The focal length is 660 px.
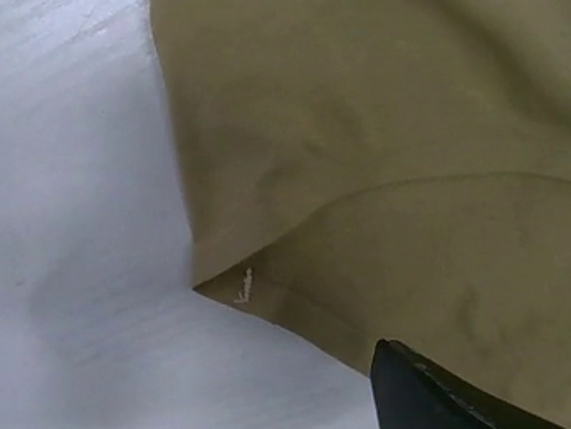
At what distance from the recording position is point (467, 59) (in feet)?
0.463

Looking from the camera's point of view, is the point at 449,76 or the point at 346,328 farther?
the point at 346,328

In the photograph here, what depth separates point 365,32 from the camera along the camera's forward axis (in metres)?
0.139

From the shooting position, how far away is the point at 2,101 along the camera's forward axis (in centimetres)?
14.3

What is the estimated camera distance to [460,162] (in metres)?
0.149

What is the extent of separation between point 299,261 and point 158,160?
41mm

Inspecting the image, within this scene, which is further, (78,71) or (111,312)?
(111,312)

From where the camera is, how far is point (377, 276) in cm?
15.9

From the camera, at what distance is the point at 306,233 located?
0.507 feet

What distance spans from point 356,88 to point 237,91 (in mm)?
26

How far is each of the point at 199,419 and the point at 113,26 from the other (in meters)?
0.104

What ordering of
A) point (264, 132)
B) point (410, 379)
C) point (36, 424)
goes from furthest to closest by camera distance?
point (36, 424) > point (264, 132) > point (410, 379)

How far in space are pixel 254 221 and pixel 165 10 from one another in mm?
50

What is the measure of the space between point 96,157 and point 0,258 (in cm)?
3.8

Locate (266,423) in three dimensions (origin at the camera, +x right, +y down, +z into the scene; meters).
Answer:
(-0.005, 0.056, 0.175)

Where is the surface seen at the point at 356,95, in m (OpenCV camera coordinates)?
(0.015, -0.025, 0.144)

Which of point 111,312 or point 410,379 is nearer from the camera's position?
point 410,379

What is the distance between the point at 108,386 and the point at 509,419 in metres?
0.109

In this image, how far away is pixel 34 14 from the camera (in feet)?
0.449

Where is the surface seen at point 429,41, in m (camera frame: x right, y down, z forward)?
(0.029, -0.035, 0.140)

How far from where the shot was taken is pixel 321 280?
0.520ft

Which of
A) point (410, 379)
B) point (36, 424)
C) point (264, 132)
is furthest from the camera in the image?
point (36, 424)

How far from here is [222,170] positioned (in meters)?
0.149
